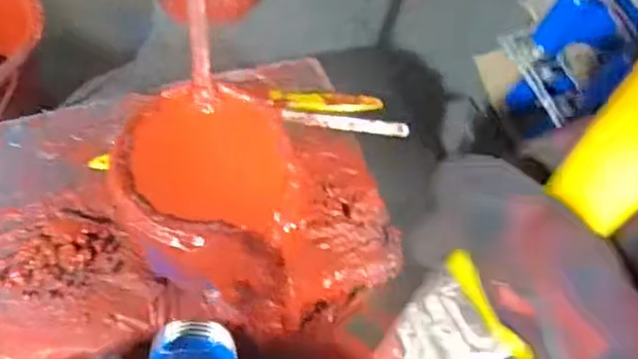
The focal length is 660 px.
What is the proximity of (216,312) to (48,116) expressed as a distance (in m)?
0.292

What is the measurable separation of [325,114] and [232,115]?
0.183m

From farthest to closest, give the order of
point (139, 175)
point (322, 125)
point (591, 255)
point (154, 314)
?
point (322, 125)
point (154, 314)
point (139, 175)
point (591, 255)

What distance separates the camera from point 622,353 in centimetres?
14.2

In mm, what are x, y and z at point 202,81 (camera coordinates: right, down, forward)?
(-99, -81, 534)

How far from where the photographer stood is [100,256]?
586 mm

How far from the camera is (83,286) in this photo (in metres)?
0.573

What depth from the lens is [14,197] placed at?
2.022ft

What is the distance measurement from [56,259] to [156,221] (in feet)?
0.519

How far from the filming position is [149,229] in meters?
0.478

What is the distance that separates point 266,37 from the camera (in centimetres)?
104.5

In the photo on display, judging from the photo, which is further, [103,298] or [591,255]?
[103,298]

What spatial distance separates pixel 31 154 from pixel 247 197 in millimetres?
288

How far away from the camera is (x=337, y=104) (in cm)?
70.4

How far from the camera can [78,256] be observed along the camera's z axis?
0.574 meters

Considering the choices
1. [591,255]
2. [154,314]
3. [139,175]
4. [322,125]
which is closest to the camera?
[591,255]

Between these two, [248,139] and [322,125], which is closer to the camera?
[248,139]

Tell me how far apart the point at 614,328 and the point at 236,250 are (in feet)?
1.202

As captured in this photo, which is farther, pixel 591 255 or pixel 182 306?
pixel 182 306

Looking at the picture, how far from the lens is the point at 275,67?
2.410ft

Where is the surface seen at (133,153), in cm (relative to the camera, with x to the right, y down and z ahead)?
(-14.8, -2.1, 50.0)

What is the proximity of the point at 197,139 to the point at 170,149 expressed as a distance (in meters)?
0.023

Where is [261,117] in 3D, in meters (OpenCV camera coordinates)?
(-0.050, -0.051, 0.533)
